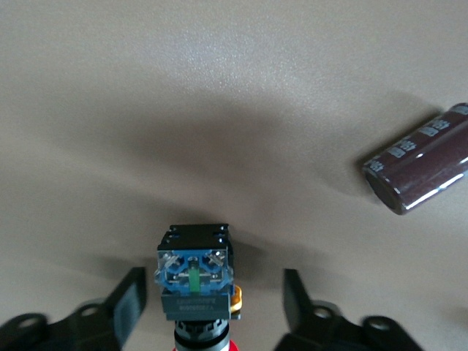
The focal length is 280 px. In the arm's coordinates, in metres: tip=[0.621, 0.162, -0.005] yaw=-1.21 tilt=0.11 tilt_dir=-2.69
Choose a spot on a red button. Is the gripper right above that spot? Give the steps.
Red button: pixel (195, 281)
Spot straight below the gripper: (217, 279)
Offset right in the image ~ -0.008 m
Offset up in the image ~ 0.020 m
Image right, in the arm's axes = (cos(yaw), sin(yaw)) = (cos(-1.21), sin(-1.21)) = (0.353, -0.936)
Image up, in the arm's axes = (-sin(yaw), cos(yaw)) = (0.936, 0.353)
Move = offset right * image right + offset up * image up = -0.008 * (0.353, -0.936) + 0.020 * (0.936, 0.353) = (0.016, 0.015) m
Goal = tip + move = (0.621, 0.162) + (0.016, 0.015) = (0.637, 0.177) m
Length of the move = sqrt(0.016**2 + 0.015**2) = 0.022 m
Lined up (within 0.02 m)? 0.022 >= 0.02, so no
